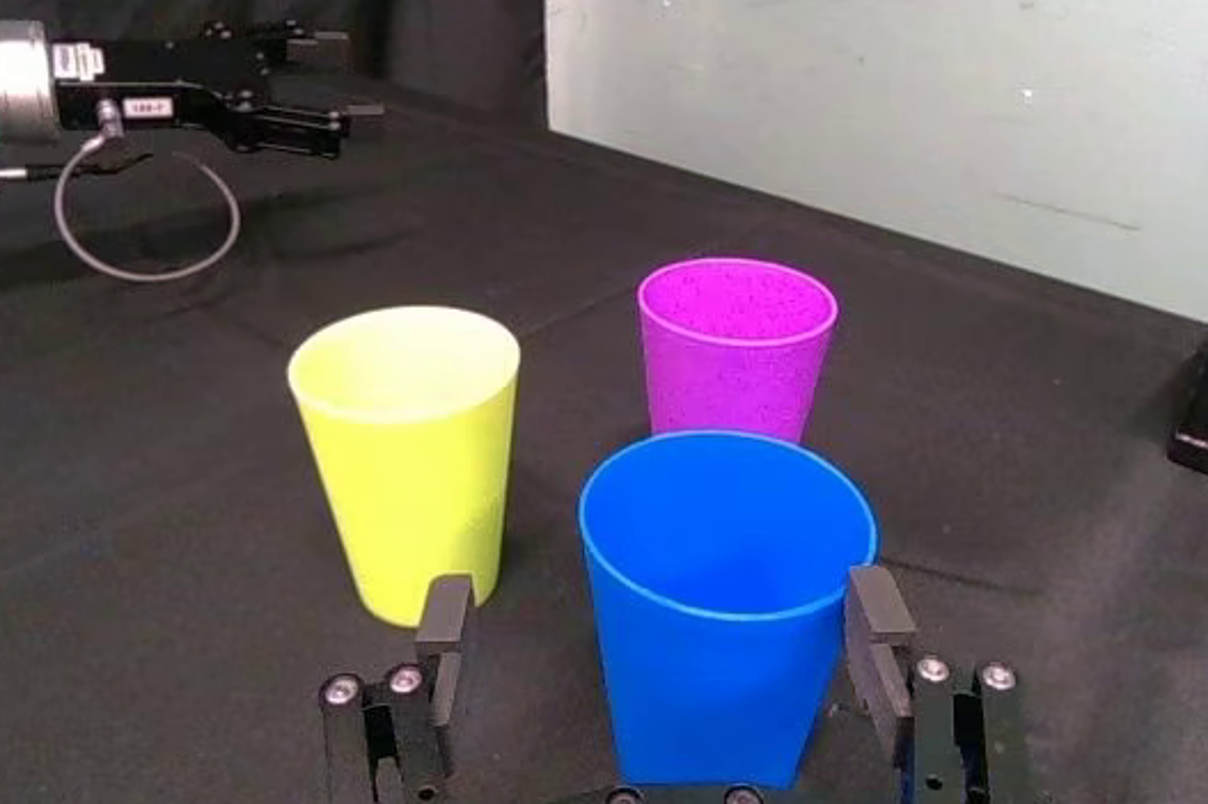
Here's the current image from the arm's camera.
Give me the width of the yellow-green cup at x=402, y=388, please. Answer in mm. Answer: 53 mm
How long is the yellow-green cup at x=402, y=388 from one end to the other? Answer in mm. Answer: 94 mm
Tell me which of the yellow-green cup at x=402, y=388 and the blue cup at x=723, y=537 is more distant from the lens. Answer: the yellow-green cup
